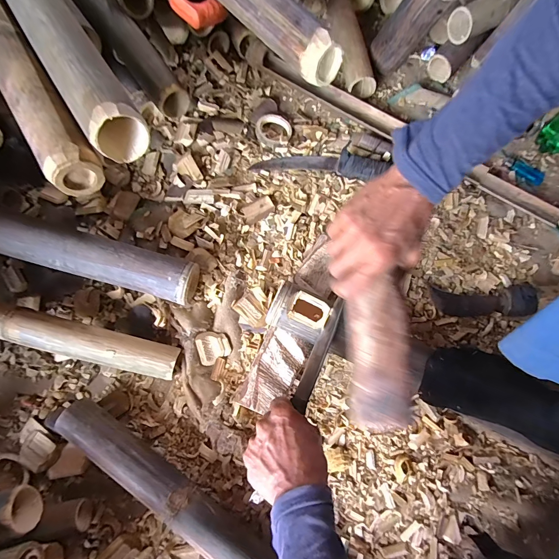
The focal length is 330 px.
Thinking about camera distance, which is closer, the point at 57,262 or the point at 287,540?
the point at 287,540

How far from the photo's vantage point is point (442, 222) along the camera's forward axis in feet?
2.06

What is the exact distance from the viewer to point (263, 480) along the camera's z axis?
1.136ft

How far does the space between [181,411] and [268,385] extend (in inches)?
6.48

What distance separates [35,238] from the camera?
515 millimetres

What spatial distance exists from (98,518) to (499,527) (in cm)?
62.5

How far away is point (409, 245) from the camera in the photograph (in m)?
0.34

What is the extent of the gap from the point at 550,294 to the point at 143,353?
2.231 ft

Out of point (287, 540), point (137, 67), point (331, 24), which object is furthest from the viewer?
point (331, 24)

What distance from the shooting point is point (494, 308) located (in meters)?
0.56

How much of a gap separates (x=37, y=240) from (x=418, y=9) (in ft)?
2.44

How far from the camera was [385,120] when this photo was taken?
27.05 inches

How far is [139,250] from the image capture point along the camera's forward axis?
539mm

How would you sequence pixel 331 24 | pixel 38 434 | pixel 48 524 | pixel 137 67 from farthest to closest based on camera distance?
pixel 331 24 > pixel 137 67 > pixel 38 434 > pixel 48 524

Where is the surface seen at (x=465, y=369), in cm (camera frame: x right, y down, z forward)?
(25.6, 12.5, 42.9)

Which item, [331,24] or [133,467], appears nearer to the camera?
[133,467]

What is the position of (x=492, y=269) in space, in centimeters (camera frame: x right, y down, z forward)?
(39.2, -1.7, 59.2)

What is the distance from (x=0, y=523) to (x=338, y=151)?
786 mm

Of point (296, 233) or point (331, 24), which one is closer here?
point (296, 233)

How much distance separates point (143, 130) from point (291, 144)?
32.8cm

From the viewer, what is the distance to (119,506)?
0.50 m

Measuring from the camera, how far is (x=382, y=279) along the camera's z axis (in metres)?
0.35

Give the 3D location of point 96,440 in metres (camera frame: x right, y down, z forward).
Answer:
(-0.270, 0.240, 0.475)
